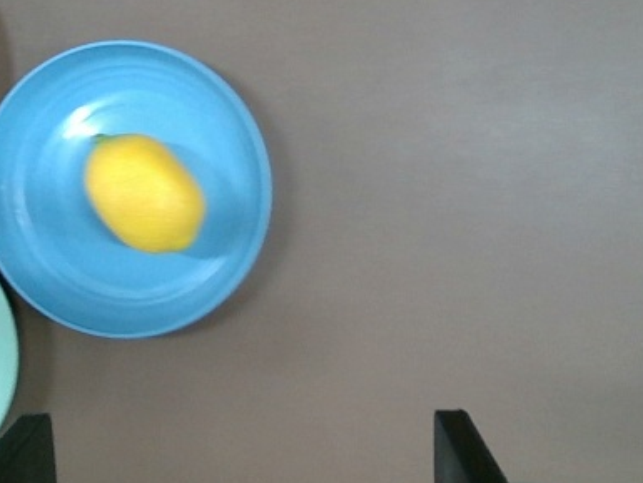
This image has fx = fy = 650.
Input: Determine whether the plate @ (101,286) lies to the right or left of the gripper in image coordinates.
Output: Left.
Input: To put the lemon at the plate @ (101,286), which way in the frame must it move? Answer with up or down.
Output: Down.
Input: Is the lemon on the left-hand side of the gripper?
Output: Yes.
